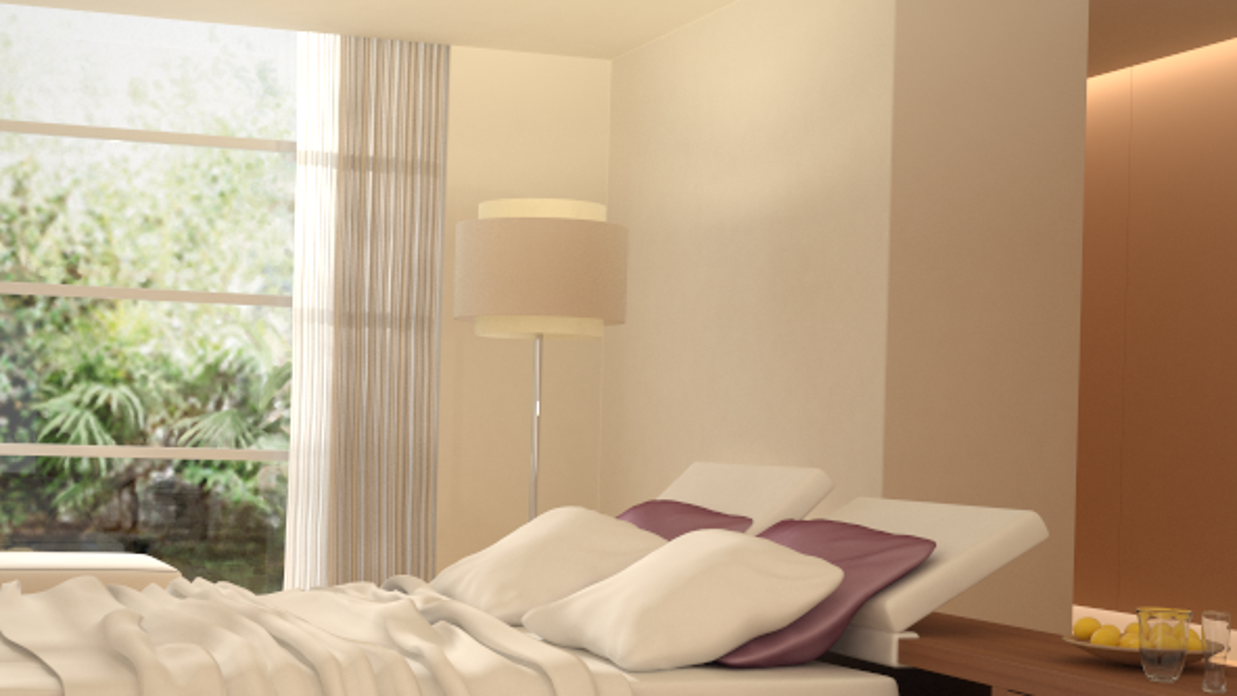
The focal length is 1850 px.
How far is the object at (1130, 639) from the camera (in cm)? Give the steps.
Opposite edges: (1074, 629), (1201, 639)
Physical size ≈ 27.5 cm
Apparent size = sqrt((1201 - 1074)^2 + (639 - 629)^2) = 127 px
Distance = focal length * physical size / apparent size = 1850 * 27.5 / 127 = 400.6 cm
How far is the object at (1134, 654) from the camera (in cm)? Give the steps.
Opposite edges: (1064, 642), (1205, 655)
Physical size ≈ 30.3 cm
Apparent size = sqrt((1205 - 1064)^2 + (655 - 642)^2) = 142 px
Distance = focal length * physical size / apparent size = 1850 * 30.3 / 142 = 394.8 cm
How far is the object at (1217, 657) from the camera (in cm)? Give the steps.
Opposite edges: (1215, 610), (1215, 693)
Physical size ≈ 16.1 cm
Apparent size = 693 - 610 = 83 px
Distance = focal length * physical size / apparent size = 1850 * 16.1 / 83 = 358.9 cm
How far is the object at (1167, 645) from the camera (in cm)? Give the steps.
Opposite edges: (1164, 607), (1164, 683)
Physical size ≈ 15.2 cm
Apparent size = 683 - 607 = 76 px
Distance = focal length * physical size / apparent size = 1850 * 15.2 / 76 = 370.0 cm
